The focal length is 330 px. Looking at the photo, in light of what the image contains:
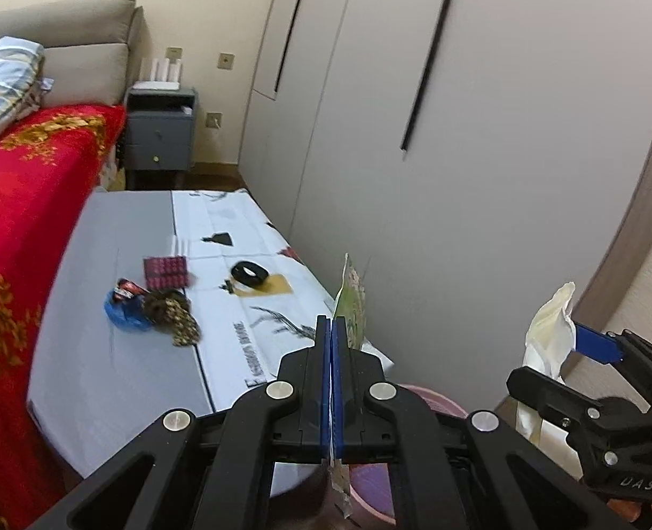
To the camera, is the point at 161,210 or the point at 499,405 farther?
the point at 161,210

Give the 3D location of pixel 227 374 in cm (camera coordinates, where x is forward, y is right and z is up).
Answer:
(40.5, -13.0, -14.5)

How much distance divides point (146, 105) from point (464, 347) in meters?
1.533

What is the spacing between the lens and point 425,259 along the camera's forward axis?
0.615 m

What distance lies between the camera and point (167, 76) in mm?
1351

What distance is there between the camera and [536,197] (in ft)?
1.309

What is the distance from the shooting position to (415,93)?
588mm

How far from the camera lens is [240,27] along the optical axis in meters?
1.370

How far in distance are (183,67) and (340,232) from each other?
131.1 centimetres

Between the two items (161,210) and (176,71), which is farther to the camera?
(176,71)

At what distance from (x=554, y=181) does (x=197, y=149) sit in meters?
1.757

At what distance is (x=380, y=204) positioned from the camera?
721 mm

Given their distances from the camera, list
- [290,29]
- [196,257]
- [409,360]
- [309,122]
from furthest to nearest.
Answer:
[290,29] > [309,122] > [409,360] > [196,257]

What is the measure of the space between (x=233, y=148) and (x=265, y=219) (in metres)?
1.174

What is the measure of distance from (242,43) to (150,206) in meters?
1.264

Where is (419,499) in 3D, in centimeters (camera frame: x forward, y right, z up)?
(4.7, 1.6, -4.3)

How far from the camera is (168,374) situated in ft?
1.228

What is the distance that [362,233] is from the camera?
0.789m

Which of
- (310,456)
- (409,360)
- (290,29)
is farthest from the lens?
(290,29)

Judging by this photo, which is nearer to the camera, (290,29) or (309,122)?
(309,122)

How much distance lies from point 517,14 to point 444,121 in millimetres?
251

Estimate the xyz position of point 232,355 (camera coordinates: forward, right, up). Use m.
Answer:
(0.435, -0.130, -0.126)

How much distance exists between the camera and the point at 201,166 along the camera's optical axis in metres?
1.731
